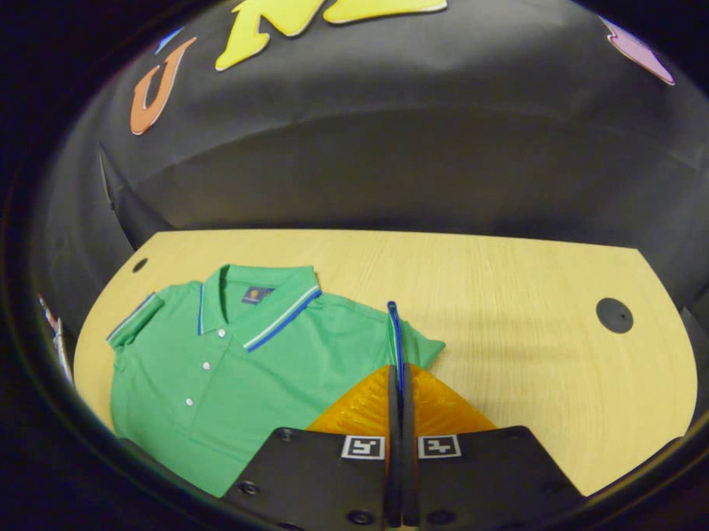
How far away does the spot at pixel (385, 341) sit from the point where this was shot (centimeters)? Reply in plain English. The depth of the spot at pixel (385, 341) is 20.7 centimeters.
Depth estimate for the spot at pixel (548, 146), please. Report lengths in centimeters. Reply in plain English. From the lens, the spot at pixel (548, 146) is about 19.3 centimeters away.
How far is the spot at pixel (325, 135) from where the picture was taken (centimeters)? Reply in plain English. The range from the camera to the spot at pixel (325, 135) is 27.8 centimeters.
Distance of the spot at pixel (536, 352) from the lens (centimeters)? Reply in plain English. The z-distance from the camera to the spot at pixel (536, 352) is 16.2 centimeters.
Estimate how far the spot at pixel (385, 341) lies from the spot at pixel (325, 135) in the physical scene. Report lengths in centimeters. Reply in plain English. In the real scene, the spot at pixel (325, 135) and the spot at pixel (385, 341) are separated by 28.0 centimeters, point to point.
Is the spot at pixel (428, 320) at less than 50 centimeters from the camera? yes
